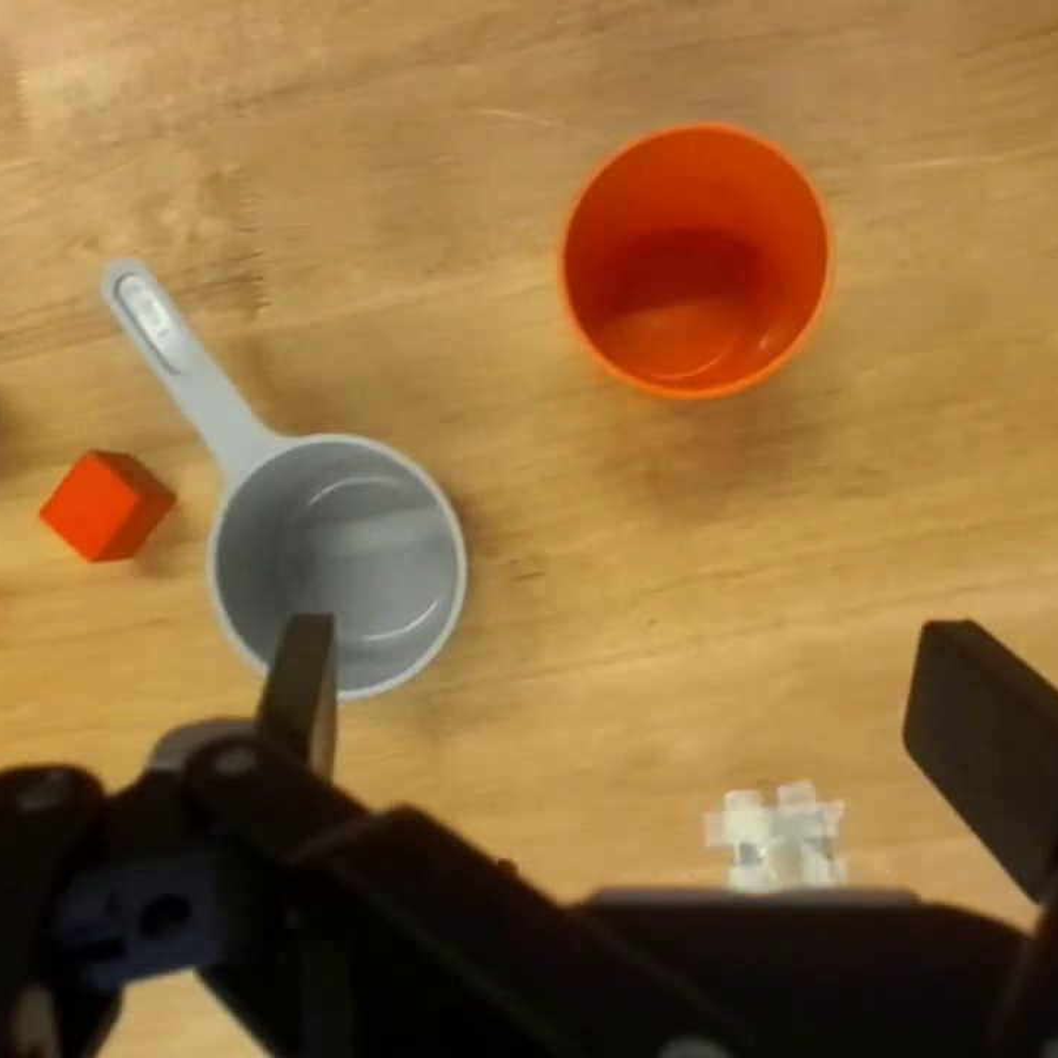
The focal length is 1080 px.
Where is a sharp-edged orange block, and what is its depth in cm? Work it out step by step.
Location: (100, 509)
Edge pixels: (74, 550), (140, 462)
Apparent size = √((140 − 74)² + (550 − 462)²) = 110 px
Real size ≈ 4.0 cm
Distance = focal length × real size / apparent size = 1080 × 4.0 / 110 = 39.3 cm
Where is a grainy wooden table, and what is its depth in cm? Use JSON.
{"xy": [945, 485], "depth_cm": 37.5}
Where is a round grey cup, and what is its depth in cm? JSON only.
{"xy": [365, 551], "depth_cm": 40.5}
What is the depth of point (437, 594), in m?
0.401
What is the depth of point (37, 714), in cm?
43.1
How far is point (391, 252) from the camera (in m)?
0.404
